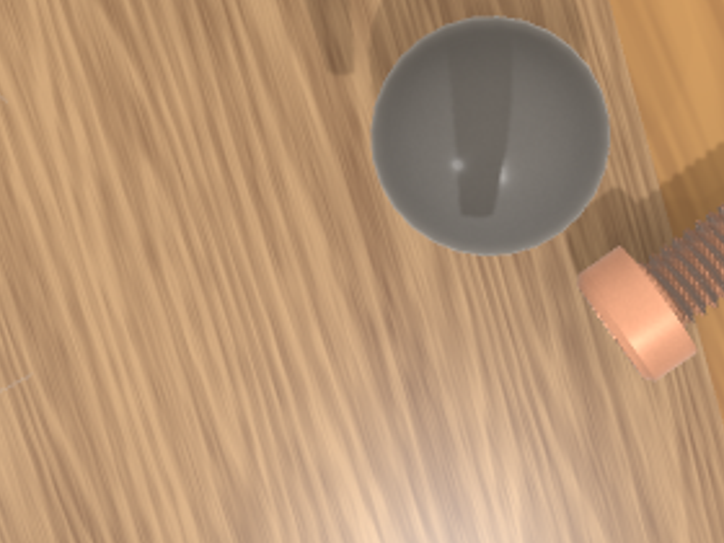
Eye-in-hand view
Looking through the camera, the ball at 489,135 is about 16.4 cm away.
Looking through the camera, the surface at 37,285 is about 21.6 cm away.
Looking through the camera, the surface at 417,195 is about 17.3 cm away.
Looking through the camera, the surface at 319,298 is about 21.4 cm away.
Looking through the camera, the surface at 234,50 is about 20.5 cm away.
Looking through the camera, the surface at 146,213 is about 21.2 cm away.
